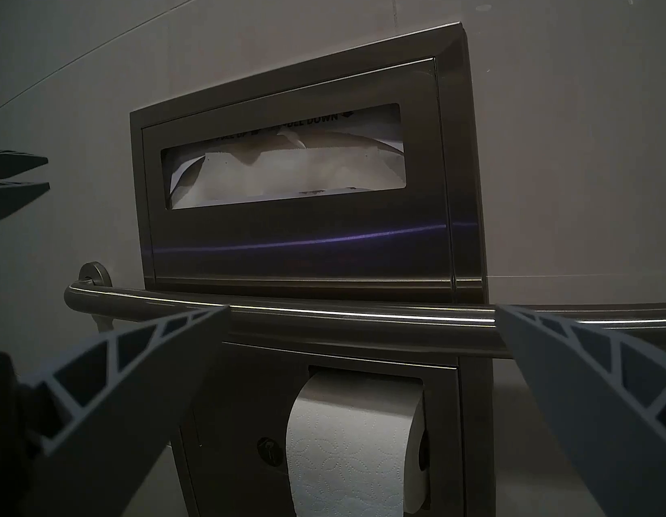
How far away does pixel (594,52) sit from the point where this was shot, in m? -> about 0.254 metres
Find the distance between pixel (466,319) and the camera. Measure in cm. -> about 27.8 centimetres
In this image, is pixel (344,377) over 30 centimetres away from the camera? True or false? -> true
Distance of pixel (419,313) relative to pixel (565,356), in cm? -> about 22.2 centimetres
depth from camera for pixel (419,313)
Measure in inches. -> about 11.7 inches
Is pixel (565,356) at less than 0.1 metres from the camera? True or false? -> true
